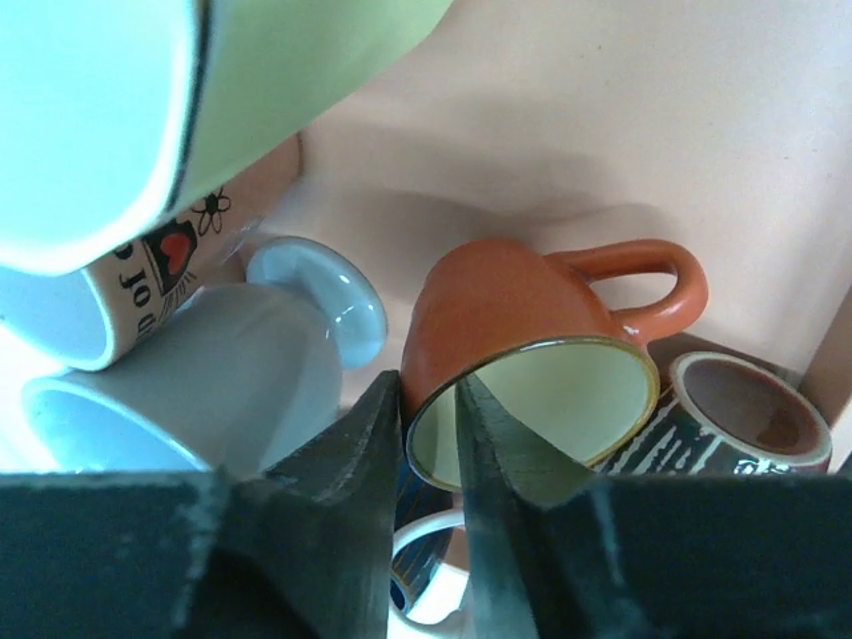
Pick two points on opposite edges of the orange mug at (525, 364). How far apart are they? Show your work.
Actual span ≈ 6.1 cm
Opposite edges: (402, 364), (654, 366)
Span in pixels = √((654 - 402)² + (366 - 364)²) = 252 px
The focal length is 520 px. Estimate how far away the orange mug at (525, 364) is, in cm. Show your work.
Distance from the camera = focal length · actual span / span in pixels = 520 · 6.1 / 252 = 12.6 cm
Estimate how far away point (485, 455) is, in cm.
8.6
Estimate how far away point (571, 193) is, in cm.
14.9
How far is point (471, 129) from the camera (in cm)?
14.9
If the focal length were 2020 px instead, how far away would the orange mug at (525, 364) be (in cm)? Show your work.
Distance from the camera = focal length · actual span / span in pixels = 2020 · 6.1 / 252 = 48.9 cm
